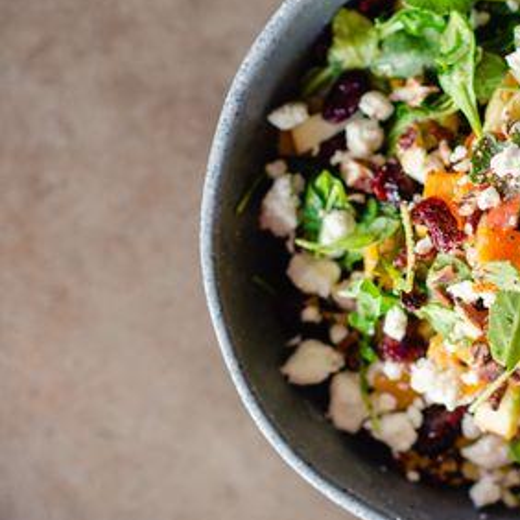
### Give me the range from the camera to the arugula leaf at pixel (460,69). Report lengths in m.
About 0.450 meters

